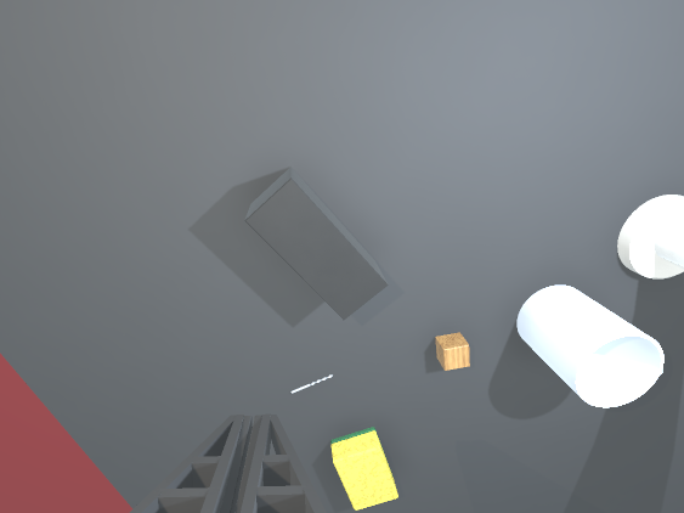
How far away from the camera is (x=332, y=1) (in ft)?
1.181

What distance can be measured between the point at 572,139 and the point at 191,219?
0.387 metres

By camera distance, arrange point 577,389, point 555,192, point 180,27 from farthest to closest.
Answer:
point 555,192, point 577,389, point 180,27

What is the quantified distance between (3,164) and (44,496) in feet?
6.420

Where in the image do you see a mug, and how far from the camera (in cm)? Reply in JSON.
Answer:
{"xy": [581, 331], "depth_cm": 40.9}

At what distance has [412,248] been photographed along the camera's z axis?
17.63 inches

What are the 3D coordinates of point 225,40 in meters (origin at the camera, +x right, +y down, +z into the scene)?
(-0.103, -0.188, 0.359)

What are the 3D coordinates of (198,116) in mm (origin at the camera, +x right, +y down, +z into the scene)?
(-133, -129, 376)

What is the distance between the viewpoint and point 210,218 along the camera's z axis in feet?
1.343

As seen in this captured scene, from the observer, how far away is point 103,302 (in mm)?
425

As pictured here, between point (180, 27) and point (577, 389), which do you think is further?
point (577, 389)

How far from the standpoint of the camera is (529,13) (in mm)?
384

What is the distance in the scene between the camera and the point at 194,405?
1.587 ft

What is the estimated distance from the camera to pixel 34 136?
0.363 m

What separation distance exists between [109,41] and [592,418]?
27.40 inches

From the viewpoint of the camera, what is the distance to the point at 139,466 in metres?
0.505

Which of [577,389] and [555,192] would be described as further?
[555,192]

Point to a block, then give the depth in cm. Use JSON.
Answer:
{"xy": [452, 351], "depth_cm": 46.5}

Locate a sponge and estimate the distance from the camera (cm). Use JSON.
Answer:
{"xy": [363, 468], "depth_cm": 50.1}

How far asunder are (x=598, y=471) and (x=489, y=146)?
496 mm
